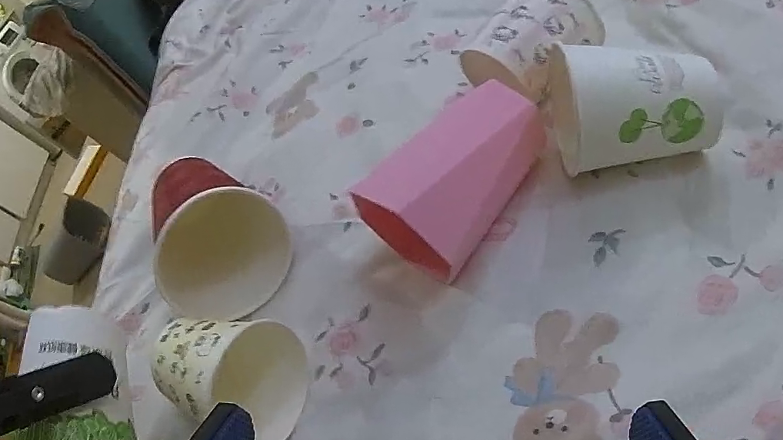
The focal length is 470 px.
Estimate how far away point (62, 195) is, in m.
1.71
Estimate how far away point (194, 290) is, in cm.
25.4
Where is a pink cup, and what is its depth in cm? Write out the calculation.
Pixel: (451, 178)
Edge pixels: (410, 139), (505, 207)
Apparent span = √((505 − 410)² + (207 − 139)²) = 117 px
True span ≈ 5.8 cm
Distance from the camera = focal length × true span ÷ apparent span = 470 × 5.8 ÷ 117 = 23.3 cm
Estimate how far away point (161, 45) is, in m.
0.51
